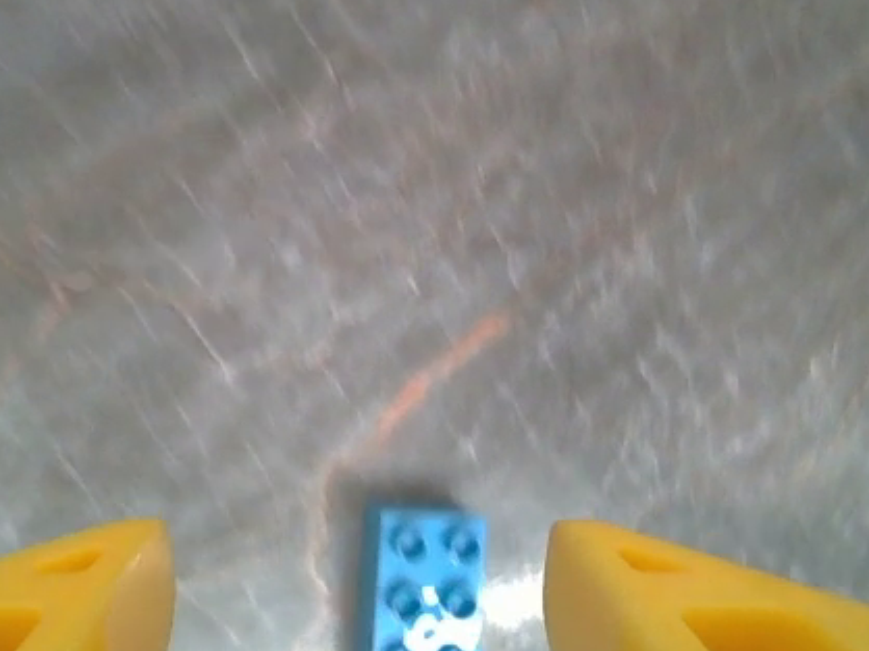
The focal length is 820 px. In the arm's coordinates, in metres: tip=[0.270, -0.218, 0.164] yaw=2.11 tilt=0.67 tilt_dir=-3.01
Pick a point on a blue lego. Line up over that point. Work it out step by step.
Blue lego: pixel (420, 620)
Spot straight below the gripper: (208, 452)
Offset right in the image ≈ 0.057 m
Offset up in the image ≈ -0.046 m
Image right, in the arm's axes = (cos(yaw), sin(yaw)) = (cos(2.11), sin(2.11)) = (-0.513, 0.858)
Image up, in the arm's axes = (-sin(yaw), cos(yaw)) = (-0.858, -0.513)
Move = offset right · image right + offset up · image up = 0.057 · (-0.513, 0.858) + (-0.046) · (-0.858, -0.513) = (0.010, 0.073) m
Goal = tip + move = (0.270, -0.218) + (0.010, 0.073) = (0.280, -0.145) m
Distance to move = √(0.010² + 0.073²) = 0.074 m
Lined up before the move (within 0.02 m)? 0.074 ≥ 0.02, so no
